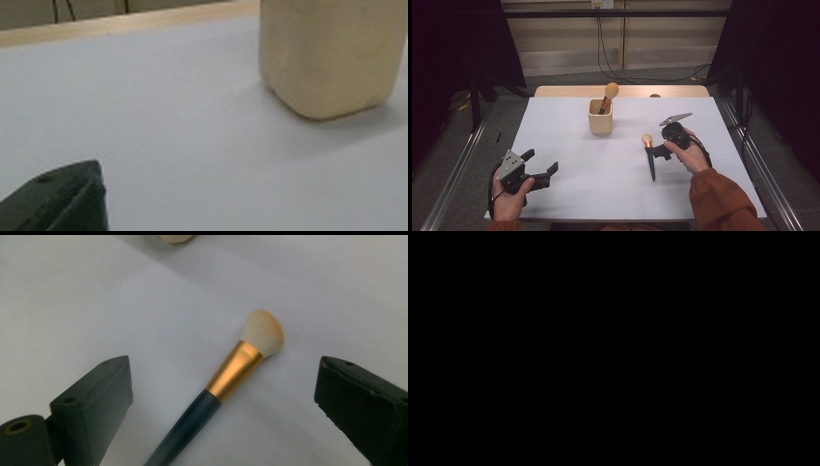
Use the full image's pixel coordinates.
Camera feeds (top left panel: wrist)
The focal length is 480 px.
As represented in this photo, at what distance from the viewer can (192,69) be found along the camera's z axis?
15.17 inches

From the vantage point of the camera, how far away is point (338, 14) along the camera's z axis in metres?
0.270

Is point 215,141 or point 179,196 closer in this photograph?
point 179,196

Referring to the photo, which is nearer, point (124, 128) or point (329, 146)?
point (329, 146)

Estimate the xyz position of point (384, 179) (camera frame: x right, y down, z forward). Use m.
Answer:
(0.105, 0.037, 0.265)

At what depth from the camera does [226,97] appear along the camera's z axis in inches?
13.68

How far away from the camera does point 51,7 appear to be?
1471mm

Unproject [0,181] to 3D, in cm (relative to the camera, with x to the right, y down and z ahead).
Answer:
(-10.8, 3.7, 27.8)

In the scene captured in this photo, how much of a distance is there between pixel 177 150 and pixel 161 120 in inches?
1.42

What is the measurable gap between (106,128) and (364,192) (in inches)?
6.54

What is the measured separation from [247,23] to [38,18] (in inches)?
44.85

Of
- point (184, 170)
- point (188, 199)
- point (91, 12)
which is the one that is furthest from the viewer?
point (91, 12)

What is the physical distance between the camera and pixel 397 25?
0.954ft

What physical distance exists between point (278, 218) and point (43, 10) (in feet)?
4.470

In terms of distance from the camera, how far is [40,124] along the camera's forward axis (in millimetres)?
324

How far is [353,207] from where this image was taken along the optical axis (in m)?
0.247

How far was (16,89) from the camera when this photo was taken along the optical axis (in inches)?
14.36
